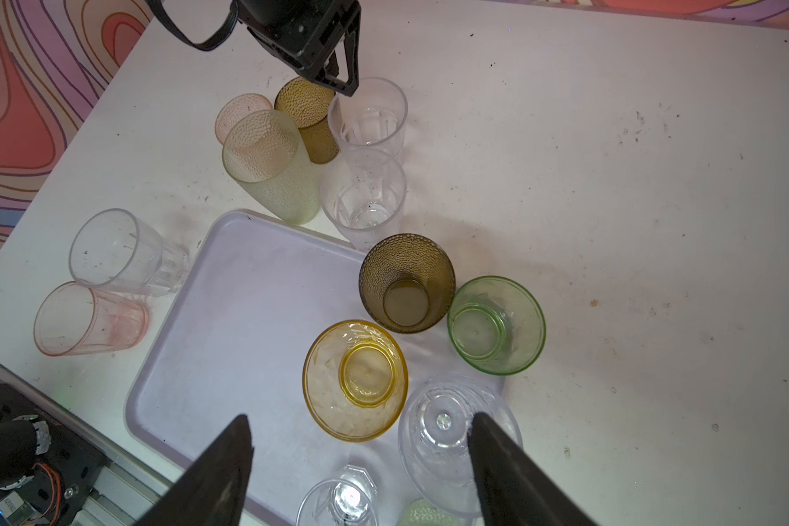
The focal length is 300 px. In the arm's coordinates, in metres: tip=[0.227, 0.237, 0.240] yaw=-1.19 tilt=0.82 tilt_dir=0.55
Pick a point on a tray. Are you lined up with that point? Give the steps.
Tray: at (225, 341)
Where the gripper would land if lowered vertically: (390, 392)
Offset right in the picture ≈ -0.193 m
Offset up in the picture ≈ 0.051 m
Picture right, in the arm's axes = (cos(yaw), sin(yaw)) = (cos(-1.19), sin(-1.19)) = (0.372, -0.928)
Picture up, in the arm's axes = (-sin(yaw), cos(yaw)) = (0.928, 0.372)
Move = offset right × picture right + offset up × picture up = -0.193 × (0.372, -0.928) + 0.051 × (0.928, 0.372) = (-0.024, 0.198) m
New position = tip + move = (0.227, 0.237) + (-0.024, 0.198) = (0.203, 0.435) m
Length of the move = √((-0.024)² + 0.198²) = 0.199 m
Lined up (within 0.02 m)? 0.199 ≥ 0.02, so no
